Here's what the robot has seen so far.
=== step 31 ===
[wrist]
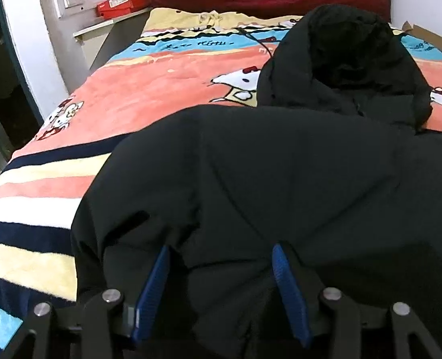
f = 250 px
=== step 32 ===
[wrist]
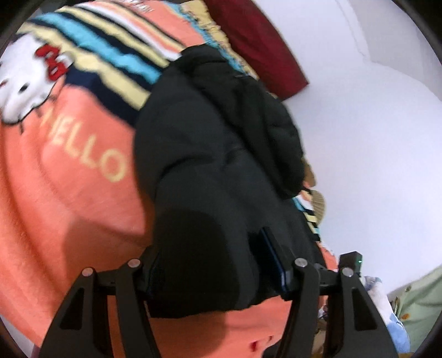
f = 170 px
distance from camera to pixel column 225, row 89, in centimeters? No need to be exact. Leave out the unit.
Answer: 26
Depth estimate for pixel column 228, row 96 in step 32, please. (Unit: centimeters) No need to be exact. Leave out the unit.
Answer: 27
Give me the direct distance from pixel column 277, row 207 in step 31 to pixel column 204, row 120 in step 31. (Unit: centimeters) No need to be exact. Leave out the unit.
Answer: 6
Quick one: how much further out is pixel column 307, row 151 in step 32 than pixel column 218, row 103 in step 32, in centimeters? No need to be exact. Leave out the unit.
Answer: 98
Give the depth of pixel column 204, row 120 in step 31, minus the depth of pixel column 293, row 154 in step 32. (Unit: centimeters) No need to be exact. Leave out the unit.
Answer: -15
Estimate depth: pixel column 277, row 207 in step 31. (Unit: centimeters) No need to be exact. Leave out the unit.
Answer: 12
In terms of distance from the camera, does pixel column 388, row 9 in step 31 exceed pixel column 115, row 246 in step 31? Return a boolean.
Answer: true
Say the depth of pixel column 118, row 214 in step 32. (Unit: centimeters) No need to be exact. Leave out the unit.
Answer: 11
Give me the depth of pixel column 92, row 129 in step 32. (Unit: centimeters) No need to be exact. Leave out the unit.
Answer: 11
